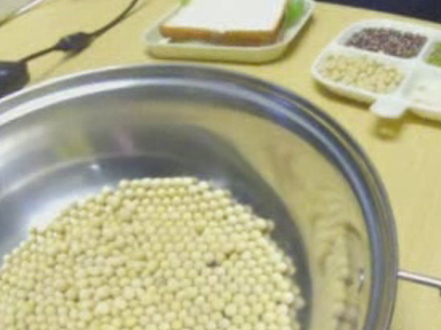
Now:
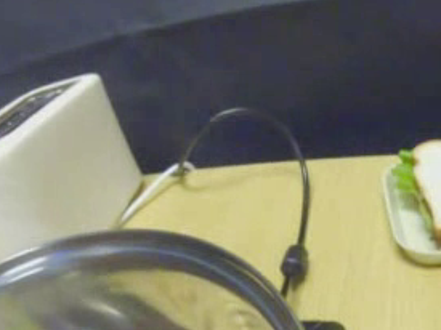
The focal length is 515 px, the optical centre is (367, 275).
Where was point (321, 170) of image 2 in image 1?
out of view
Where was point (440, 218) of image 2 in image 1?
[172, 24]
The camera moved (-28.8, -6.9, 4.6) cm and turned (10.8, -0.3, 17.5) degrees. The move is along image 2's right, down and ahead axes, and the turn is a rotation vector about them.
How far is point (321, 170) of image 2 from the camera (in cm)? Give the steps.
In image 1: out of view, so can't triangulate
Depth by eye ≈ 53.3 cm
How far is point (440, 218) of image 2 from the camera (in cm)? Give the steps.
In image 1: (172, 24)
Lens distortion: too large to triangulate
Depth by eye ≈ 38.6 cm
